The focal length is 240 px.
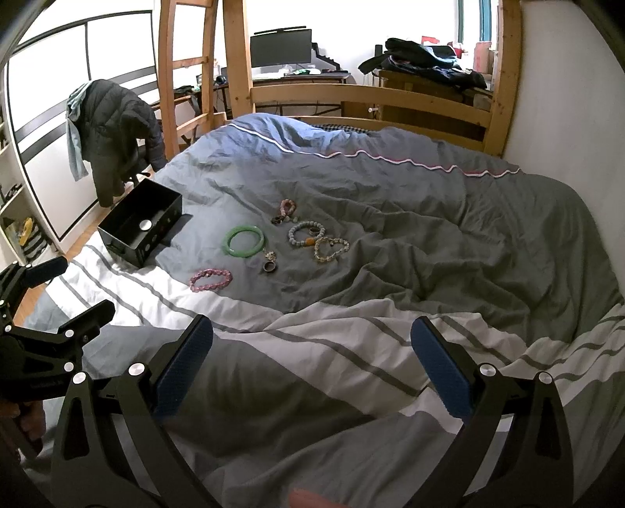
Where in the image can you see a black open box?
(141, 231)

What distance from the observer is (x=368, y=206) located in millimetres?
448

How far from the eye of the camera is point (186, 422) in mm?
181

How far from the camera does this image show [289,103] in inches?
71.59

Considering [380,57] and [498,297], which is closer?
[498,297]

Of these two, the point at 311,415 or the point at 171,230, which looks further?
the point at 171,230

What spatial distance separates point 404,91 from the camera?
2.323 ft

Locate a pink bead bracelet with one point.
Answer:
(211, 279)

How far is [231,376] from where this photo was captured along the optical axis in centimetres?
22.0

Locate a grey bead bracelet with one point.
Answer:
[307, 233]

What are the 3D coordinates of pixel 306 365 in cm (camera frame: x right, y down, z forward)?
(-0.7, 11.7, 23.2)

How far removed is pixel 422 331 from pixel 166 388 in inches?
4.16

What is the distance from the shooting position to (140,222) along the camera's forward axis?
0.45 meters

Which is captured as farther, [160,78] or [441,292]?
[160,78]

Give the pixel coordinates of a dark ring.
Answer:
[270,267]

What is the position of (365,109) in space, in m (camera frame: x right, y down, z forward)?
(0.414, -1.135, 1.638)

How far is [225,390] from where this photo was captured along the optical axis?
211 mm

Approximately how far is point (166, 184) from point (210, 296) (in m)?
0.37

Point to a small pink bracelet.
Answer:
[288,206]

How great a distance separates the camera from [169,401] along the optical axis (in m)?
0.06

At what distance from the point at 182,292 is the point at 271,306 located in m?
0.16

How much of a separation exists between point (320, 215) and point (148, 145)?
4.776 ft

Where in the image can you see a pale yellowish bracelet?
(331, 249)
